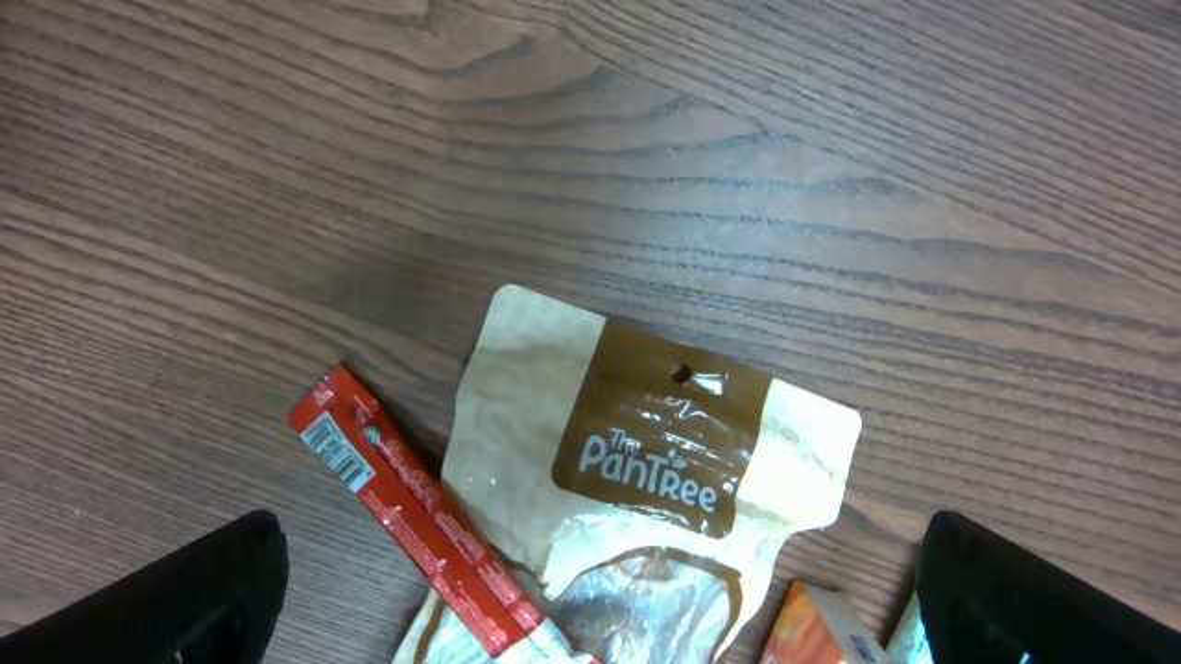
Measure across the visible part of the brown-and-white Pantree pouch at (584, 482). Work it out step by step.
Actual size ≈ 13.5 cm
Edge pixels: (452, 437), (779, 548)
Apparent size = √((779 − 452)² + (548 − 437)²) = 345 px
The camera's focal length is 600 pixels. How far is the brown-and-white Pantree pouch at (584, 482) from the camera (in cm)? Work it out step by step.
Distance = focal length × actual size ÷ apparent size = 600 × 13.5 ÷ 345 = 23.5 cm
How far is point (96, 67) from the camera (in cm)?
21.7
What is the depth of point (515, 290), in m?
0.231
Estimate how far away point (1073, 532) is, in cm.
25.3
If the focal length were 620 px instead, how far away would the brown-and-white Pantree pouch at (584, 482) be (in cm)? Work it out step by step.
Distance = focal length × actual size ÷ apparent size = 620 × 13.5 ÷ 345 = 24.3 cm
